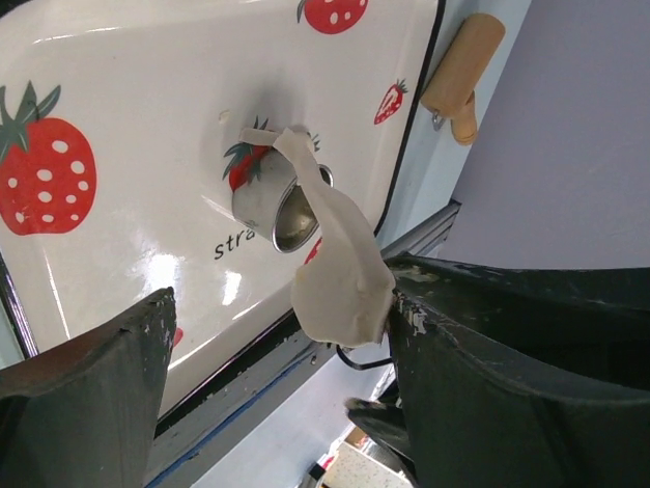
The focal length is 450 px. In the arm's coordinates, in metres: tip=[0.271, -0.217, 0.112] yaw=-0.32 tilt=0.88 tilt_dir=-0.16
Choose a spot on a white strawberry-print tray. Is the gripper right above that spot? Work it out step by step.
White strawberry-print tray: pixel (118, 82)
Going straight down, the gripper lands at: (280, 296)
Offset right in the image ~ 0.016 m (measured parallel to the ground, though from here the point appears left of the landing spot)
Offset up in the image ~ 0.041 m
Image right, in the arm's axes = (cos(yaw), sin(yaw)) = (cos(-0.32), sin(-0.32)) = (0.949, -0.315)
Image up, in the arm's axes = (-sin(yaw), cos(yaw)) = (0.315, 0.949)
Move = offset right * image right + offset up * image up = 0.016 * (0.949, -0.315) + 0.041 * (0.315, 0.949) = (0.028, 0.034) m
New position = tip + move = (0.271, -0.217) + (0.028, 0.034) = (0.299, -0.183) m
Length of the move = sqrt(0.028**2 + 0.034**2) = 0.044 m
Lined up (within 0.02 m)? 0.044 >= 0.02, so no
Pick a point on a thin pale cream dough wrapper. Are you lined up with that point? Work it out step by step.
Thin pale cream dough wrapper: pixel (344, 282)
Going straight down, the gripper lands at: (280, 296)
Offset right in the image ~ 0.009 m
Offset up in the image ~ 0.011 m
Image right, in the arm's axes = (cos(yaw), sin(yaw)) = (cos(-0.32), sin(-0.32)) = (0.949, -0.315)
Image up, in the arm's axes = (-sin(yaw), cos(yaw)) = (0.315, 0.949)
Move = offset right * image right + offset up * image up = 0.009 * (0.949, -0.315) + 0.011 * (0.315, 0.949) = (0.012, 0.008) m
New position = tip + move = (0.271, -0.217) + (0.012, 0.008) = (0.283, -0.209) m
Length of the move = sqrt(0.012**2 + 0.008**2) = 0.014 m
Lined up (within 0.02 m)? 0.014 < 0.02, so yes
